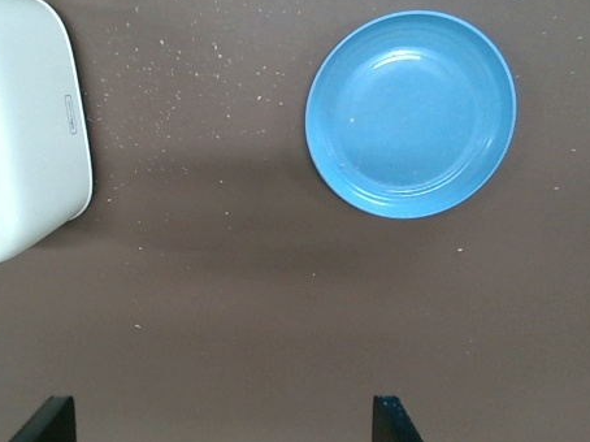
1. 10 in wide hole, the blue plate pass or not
Yes
